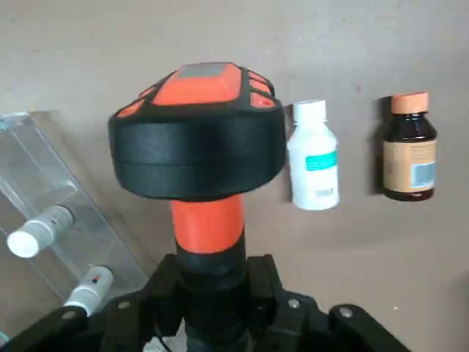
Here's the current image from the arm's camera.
Prompt: Going by the image alone, is the barcode scanner on the right or the left of the white bottle @ (314, 155)?
Response: left

Prompt: For the barcode scanner to reach the white bottle @ (314, 155), which depth direction relative to the camera is needed: farther or closer?
Response: farther

Prompt: Looking through the camera, how would the brown bottle @ (409, 146) have to move, left/right, up/down and forward/back, to end up at the white bottle @ (314, 155)? In millimetres, please. Positive means right and up and forward.
Response: (-87, -8, -2)

